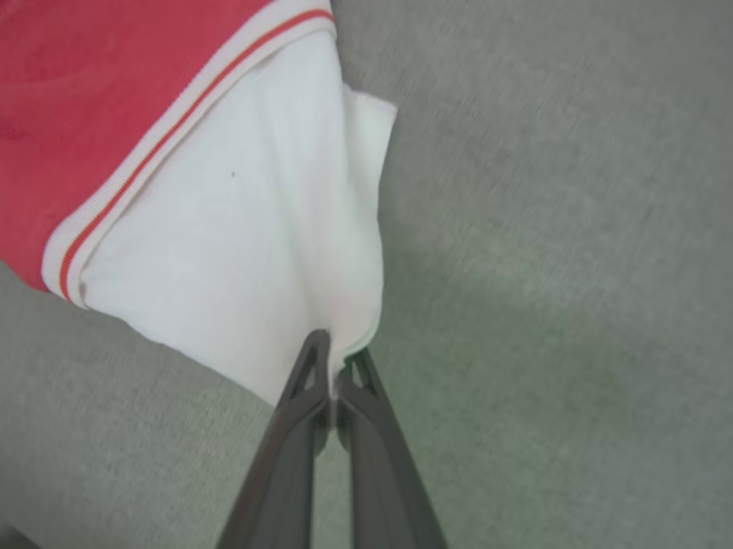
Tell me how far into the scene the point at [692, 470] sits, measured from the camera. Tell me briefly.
Depth: 15.8 centimeters.

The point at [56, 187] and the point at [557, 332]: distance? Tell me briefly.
Straight line: 21.2 centimeters.

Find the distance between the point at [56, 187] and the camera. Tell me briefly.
Approximately 13.8 centimeters.

